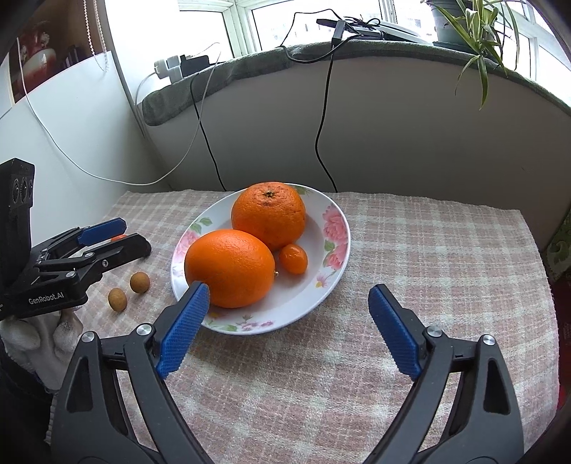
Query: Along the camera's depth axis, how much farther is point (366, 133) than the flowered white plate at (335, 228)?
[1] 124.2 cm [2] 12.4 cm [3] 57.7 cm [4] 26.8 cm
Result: 2
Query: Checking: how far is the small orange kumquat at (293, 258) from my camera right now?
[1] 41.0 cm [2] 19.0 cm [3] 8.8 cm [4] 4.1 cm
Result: 2
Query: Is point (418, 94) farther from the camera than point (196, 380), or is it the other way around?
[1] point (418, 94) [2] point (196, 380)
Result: 1
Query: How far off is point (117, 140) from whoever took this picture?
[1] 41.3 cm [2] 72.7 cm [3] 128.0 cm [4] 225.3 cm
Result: 1
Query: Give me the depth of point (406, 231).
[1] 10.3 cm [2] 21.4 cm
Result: 2
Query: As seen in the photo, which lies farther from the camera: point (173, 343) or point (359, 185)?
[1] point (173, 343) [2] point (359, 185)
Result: 2
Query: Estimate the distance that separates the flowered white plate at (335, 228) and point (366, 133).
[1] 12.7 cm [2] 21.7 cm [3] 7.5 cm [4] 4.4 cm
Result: 2
